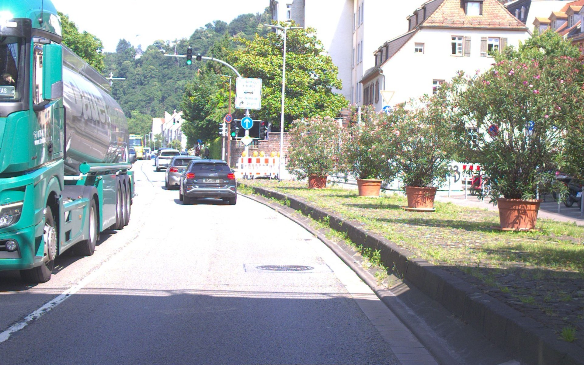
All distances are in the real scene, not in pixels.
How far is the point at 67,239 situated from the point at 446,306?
5.82m

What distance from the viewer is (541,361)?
667cm

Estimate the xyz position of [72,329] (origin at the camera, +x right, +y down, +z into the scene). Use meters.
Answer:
(-2.02, 1.39, 9.70)

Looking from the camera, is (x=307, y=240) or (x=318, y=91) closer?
(x=307, y=240)

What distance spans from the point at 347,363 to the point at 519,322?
136 cm

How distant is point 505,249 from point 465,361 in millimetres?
6588

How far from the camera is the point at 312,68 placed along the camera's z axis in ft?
246

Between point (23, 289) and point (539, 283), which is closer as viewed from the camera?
point (539, 283)

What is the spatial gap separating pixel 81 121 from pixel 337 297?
20.3 ft

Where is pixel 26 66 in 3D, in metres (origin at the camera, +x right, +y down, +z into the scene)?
(-3.31, -1.41, 13.10)

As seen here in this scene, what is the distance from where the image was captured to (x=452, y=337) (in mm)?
8900

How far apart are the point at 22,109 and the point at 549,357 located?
761cm

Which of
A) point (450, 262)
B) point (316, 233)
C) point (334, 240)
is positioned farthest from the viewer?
point (316, 233)

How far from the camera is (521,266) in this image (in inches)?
464

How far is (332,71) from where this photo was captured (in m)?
73.3

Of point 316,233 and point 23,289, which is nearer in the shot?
point 23,289

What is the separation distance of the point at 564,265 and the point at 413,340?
3928mm

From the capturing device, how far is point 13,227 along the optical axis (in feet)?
40.0

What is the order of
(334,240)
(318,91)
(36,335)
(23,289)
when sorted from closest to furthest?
(36,335), (23,289), (334,240), (318,91)

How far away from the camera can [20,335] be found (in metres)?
9.35

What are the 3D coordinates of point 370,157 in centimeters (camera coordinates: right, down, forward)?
(243, -65, 3147)

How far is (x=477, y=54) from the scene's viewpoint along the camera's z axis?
70457 mm

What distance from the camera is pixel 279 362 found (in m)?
8.20
